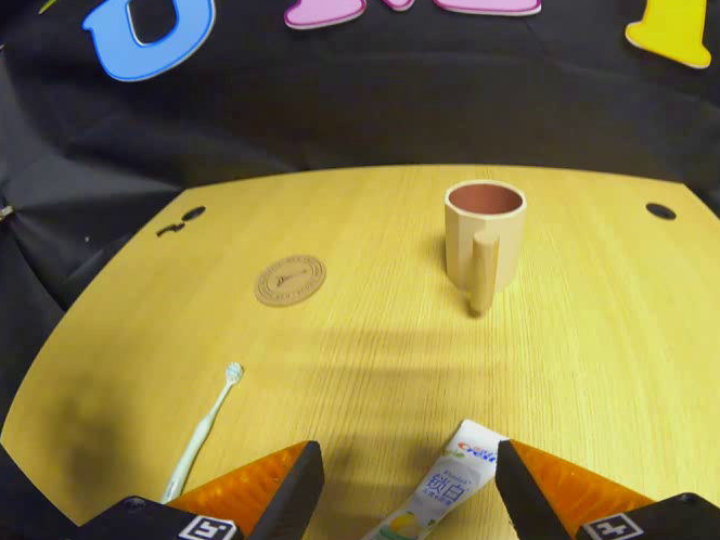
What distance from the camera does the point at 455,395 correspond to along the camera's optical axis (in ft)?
0.863

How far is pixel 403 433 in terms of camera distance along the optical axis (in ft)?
0.798

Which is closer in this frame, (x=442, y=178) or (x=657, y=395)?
(x=657, y=395)

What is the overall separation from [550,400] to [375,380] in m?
0.152

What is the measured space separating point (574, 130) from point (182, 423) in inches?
28.64

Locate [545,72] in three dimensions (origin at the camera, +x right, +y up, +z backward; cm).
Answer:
(27.1, 36.0, -40.5)

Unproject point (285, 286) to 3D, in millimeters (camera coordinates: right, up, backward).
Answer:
(-91, -22, -419)

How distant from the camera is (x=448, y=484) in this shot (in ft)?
0.637

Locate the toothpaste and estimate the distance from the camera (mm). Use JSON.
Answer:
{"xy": [422, 514], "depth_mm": 179}

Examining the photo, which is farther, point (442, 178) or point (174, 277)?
point (442, 178)

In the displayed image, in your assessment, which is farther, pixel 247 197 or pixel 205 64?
pixel 247 197

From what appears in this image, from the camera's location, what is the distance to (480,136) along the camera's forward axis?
545 mm

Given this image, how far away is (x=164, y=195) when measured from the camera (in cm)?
77.0

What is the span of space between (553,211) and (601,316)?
22.9 centimetres

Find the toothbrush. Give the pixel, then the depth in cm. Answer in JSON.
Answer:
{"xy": [201, 429], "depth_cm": 26.2}

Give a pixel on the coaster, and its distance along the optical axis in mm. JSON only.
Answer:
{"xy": [290, 279], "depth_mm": 430}

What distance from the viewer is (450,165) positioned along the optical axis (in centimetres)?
61.5

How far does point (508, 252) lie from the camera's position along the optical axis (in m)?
0.328

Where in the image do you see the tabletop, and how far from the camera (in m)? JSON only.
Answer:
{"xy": [633, 360], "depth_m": 0.244}

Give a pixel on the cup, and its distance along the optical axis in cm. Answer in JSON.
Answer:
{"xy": [483, 238], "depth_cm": 27.6}

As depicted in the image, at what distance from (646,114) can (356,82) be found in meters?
0.503

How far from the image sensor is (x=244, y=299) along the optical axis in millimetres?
414
